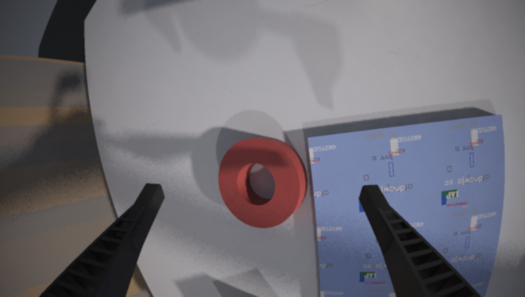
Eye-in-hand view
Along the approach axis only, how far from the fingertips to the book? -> 1.3 cm.
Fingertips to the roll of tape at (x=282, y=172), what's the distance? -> Approximately 5.3 cm.
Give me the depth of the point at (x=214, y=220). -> Approximately 21.9 cm.
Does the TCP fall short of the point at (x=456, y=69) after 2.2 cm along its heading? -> Yes
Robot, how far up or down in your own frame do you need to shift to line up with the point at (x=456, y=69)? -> Approximately 6.4 cm up.
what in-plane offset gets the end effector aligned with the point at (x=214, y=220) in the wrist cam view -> Go 4.6 cm left and 9.4 cm down.
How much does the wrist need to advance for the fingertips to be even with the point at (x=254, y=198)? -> 5.7 cm ahead.
